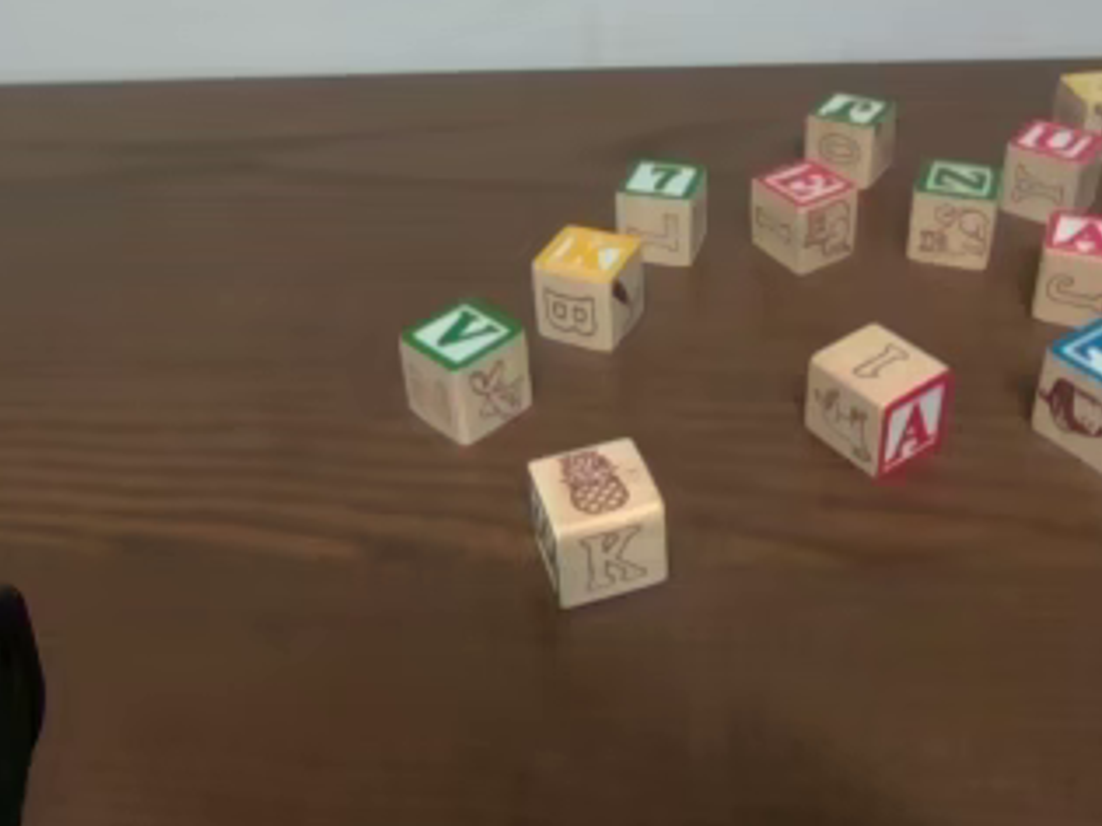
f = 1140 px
Prompt: In this picture, how far from the camera is the plain-topped cube at <596, 498>, in inches? Just the number.
Response: 11.8

Prompt: width of the plain-topped cube at <596, 498>, in inches? Just the number.
Response: 1.3

